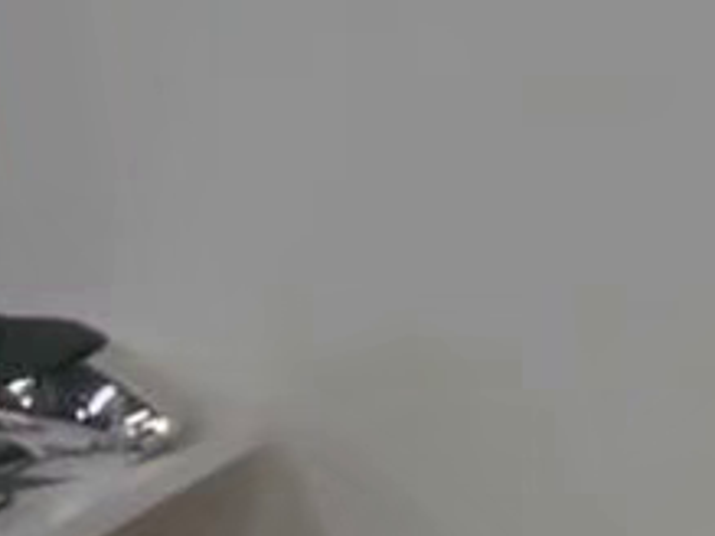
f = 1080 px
From the camera, how far is the spot at (478, 4), in cm? Answer in a sentence. -> The distance between the camera and the spot at (478, 4) comes out to 69.7 centimetres.
What's the camera's distance to the spot at (507, 478), in cm? Answer in a sentence. -> The range from the camera to the spot at (507, 478) is 71.2 centimetres.
Is the spot at (422, 132) nearer than 40 centimetres to the camera or not? Return a boolean. -> false
How far does the spot at (638, 387) lie from the point of view of this shot, in cm? Answer in a sentence. -> The estimated depth of the spot at (638, 387) from the camera is 68.0 centimetres.
